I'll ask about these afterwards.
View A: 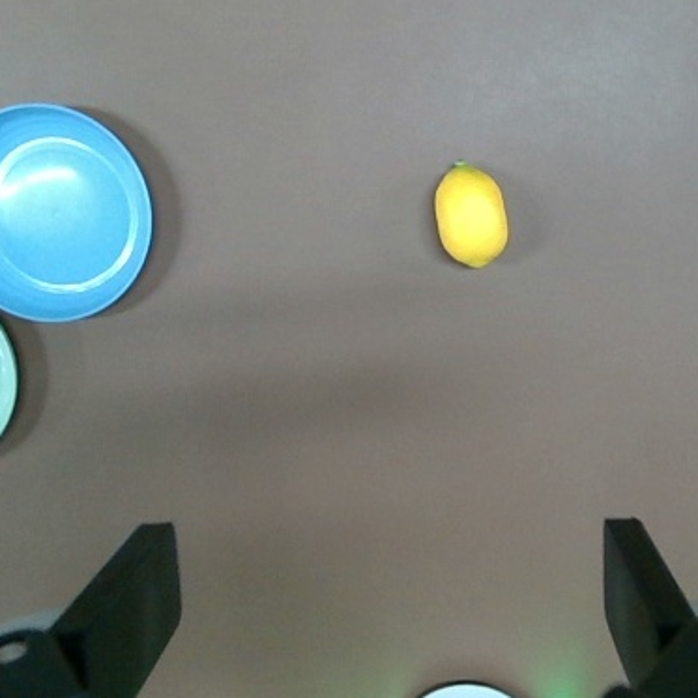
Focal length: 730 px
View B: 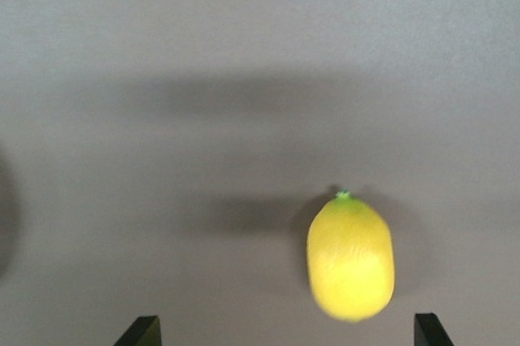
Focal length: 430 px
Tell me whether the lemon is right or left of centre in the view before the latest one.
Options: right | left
right
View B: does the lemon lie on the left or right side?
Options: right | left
right
